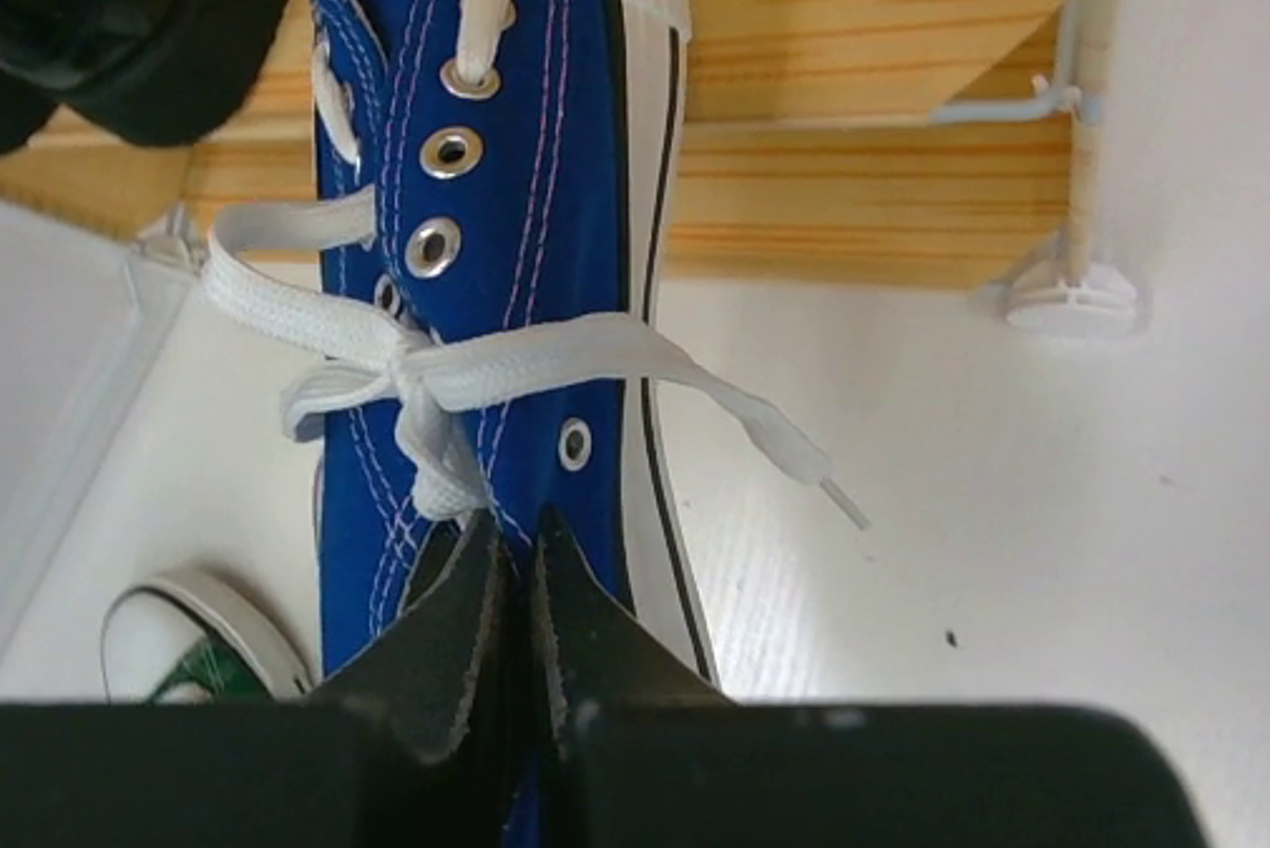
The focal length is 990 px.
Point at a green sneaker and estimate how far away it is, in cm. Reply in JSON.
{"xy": [187, 637], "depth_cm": 42.1}
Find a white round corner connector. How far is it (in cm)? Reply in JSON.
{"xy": [1047, 308], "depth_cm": 30.1}
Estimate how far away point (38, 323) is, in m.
0.453
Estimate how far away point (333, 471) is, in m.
0.162
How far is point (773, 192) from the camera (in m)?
0.360
